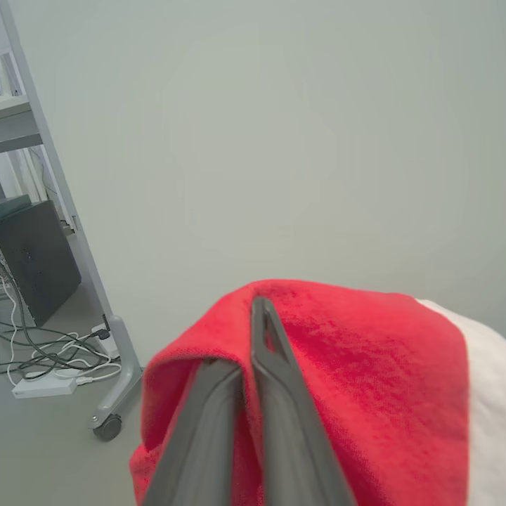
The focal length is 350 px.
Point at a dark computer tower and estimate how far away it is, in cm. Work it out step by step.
Pixel: (24, 239)
Opposite edges: (0, 219), (42, 324)
Apparent span = √((42 - 0)² + (324 - 219)²) = 113 px
True span ≈ 46.7 cm
Depth = focal length × true span / apparent span = 350 × 46.7 / 113 = 144.6 cm
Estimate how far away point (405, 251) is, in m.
0.65
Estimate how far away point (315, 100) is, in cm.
57.3
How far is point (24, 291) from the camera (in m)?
1.42
